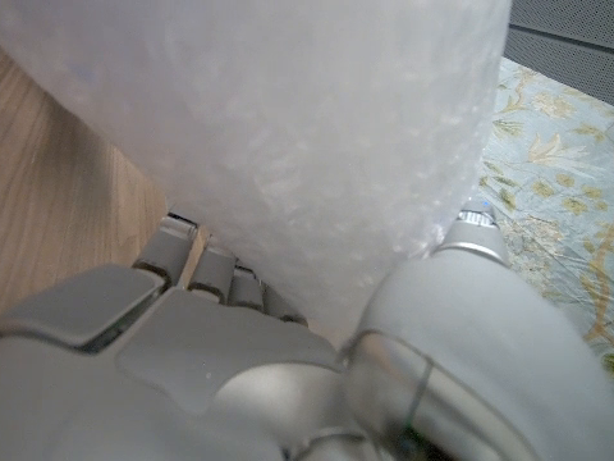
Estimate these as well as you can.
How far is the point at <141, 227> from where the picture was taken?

12.3 inches

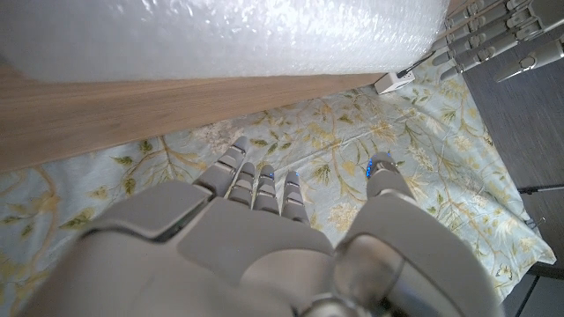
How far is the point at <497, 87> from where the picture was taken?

54.7 inches

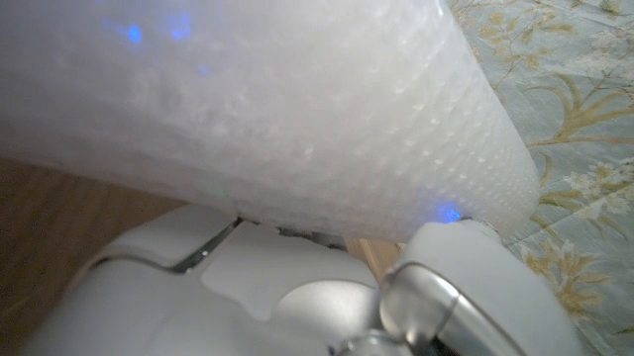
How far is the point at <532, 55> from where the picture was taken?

16.5 inches

